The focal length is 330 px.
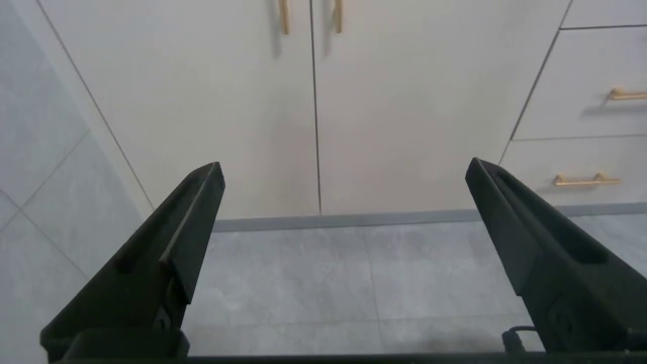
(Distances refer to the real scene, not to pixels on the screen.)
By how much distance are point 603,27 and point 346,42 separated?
1.424ft

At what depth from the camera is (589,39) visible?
548 mm

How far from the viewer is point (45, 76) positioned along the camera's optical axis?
0.500 m

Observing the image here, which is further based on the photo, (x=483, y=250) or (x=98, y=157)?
(x=483, y=250)

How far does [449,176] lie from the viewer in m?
0.754

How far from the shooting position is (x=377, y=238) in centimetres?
91.8

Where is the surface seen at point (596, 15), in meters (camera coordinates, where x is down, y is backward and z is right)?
(-0.274, -0.522, 0.446)

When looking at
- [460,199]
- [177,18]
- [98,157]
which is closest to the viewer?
[177,18]

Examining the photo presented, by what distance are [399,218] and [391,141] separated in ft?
1.101

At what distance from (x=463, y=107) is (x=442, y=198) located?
0.259 metres

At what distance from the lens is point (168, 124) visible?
0.608 meters

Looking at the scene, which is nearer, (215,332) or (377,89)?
(377,89)

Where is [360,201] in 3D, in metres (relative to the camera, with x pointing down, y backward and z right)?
(0.043, -0.799, 0.090)

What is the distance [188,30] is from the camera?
496 mm

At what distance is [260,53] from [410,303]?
0.652 metres

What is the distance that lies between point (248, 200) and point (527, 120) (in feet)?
2.053

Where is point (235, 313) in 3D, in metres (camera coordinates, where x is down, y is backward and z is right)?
(0.313, -0.775, -0.213)

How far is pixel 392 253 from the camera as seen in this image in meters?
0.885

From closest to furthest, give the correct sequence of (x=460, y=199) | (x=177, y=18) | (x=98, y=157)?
(x=177, y=18)
(x=98, y=157)
(x=460, y=199)

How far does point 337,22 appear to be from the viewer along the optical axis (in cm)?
49.5

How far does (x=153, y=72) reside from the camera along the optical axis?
536mm

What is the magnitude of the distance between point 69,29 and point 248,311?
0.650m

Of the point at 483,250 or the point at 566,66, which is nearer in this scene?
the point at 566,66
